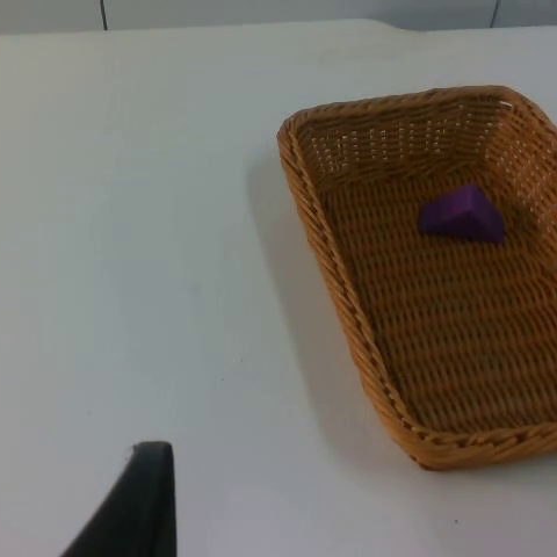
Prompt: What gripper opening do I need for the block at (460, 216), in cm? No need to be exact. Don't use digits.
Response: four centimetres

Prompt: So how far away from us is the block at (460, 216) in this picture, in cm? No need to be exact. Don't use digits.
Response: fifty-one centimetres

